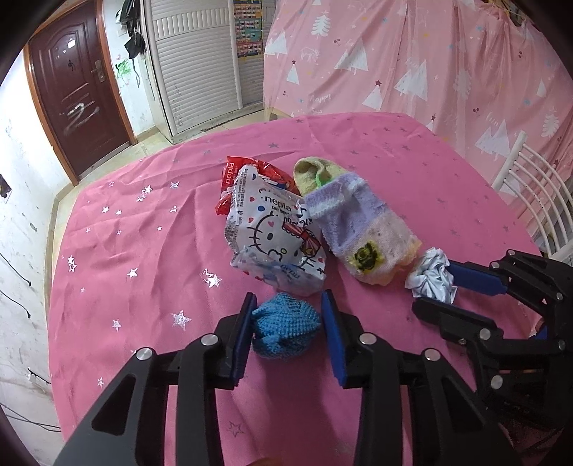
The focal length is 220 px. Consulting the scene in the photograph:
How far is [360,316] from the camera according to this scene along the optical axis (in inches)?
4.91

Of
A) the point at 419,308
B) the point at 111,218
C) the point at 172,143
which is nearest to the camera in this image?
the point at 419,308

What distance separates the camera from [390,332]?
0.118 m

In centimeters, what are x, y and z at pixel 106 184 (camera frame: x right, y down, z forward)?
(-23.5, -7.7, 20.6)

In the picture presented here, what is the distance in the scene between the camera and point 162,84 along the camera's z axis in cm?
121.4

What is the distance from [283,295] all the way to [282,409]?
0.065 m

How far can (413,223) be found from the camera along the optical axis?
0.557ft

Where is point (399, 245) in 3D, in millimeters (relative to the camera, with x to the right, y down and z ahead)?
(64, 1, 116)

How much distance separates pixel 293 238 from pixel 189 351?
7.9 cm

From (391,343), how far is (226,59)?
7.386ft

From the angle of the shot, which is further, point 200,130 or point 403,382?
point 200,130

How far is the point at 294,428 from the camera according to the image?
0.284ft

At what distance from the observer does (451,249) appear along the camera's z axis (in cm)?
15.4

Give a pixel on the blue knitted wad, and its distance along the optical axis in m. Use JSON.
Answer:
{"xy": [284, 331], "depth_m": 0.096}

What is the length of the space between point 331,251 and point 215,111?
2193 millimetres

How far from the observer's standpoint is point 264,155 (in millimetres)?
221

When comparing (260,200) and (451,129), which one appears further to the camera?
(451,129)

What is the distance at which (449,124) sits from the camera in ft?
2.374
